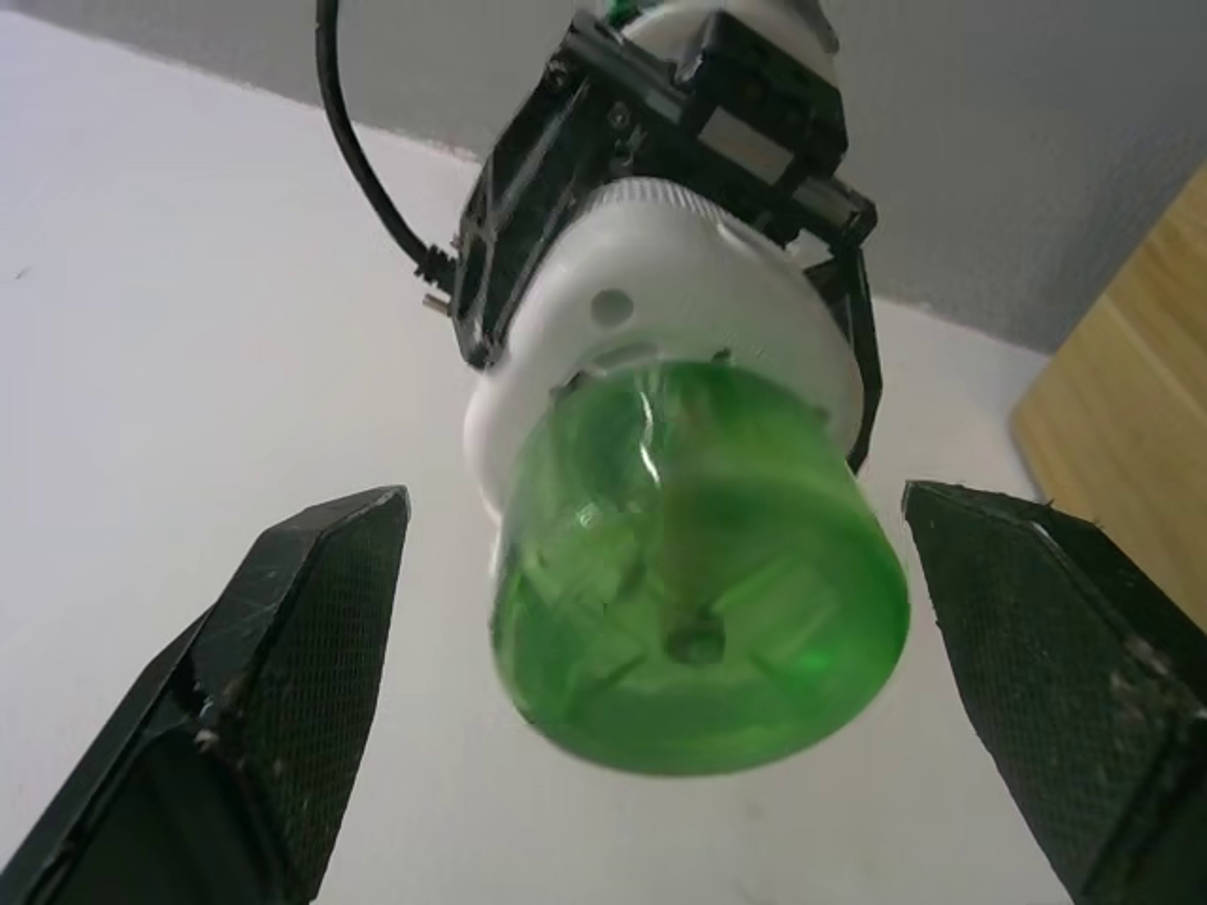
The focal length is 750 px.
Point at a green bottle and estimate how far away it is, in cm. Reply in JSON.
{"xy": [702, 608], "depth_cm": 9.1}
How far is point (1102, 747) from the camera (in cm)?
6.5
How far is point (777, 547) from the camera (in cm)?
8.9
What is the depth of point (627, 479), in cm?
9.1
